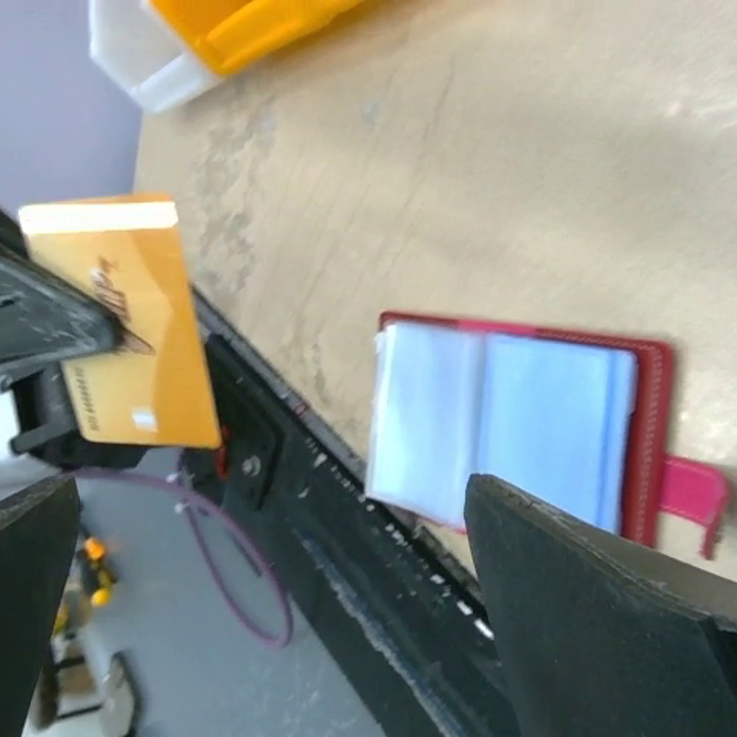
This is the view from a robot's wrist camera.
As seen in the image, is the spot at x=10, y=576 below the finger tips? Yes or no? Yes.
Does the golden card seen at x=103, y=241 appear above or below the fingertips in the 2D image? Above.
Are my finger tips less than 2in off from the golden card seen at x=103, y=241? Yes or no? No.
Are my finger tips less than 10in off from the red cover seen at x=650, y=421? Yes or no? Yes.
